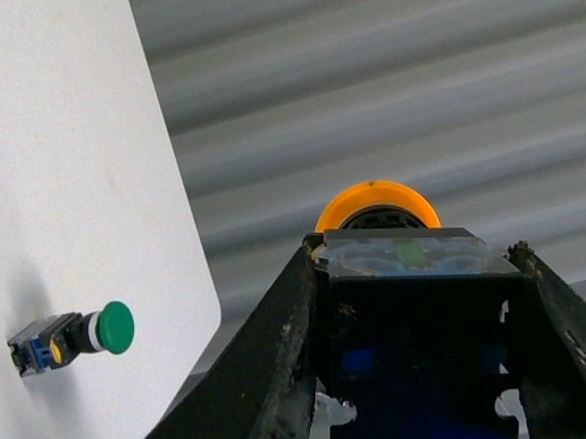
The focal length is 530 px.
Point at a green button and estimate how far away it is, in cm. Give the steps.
Pixel: (114, 329)
Edges: (114, 301), (114, 354)
Size in the image = 354 - 301 = 53 px
Actual size: about 3.6 cm
Distance from the camera = focal length * actual size / size in the image = 530 * 3.6 / 53 = 36.0 cm
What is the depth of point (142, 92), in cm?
78.1
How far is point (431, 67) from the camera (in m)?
0.868
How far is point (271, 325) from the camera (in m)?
0.075
